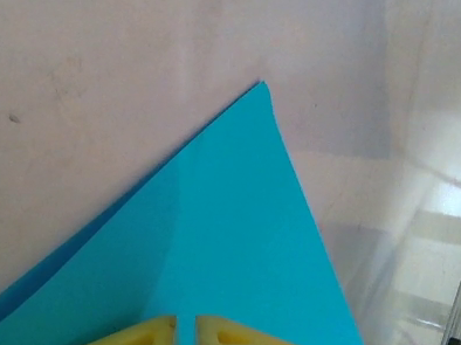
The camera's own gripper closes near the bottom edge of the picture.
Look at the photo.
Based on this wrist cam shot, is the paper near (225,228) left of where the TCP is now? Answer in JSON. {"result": false}
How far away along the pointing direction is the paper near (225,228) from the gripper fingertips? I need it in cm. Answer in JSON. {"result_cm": 3}
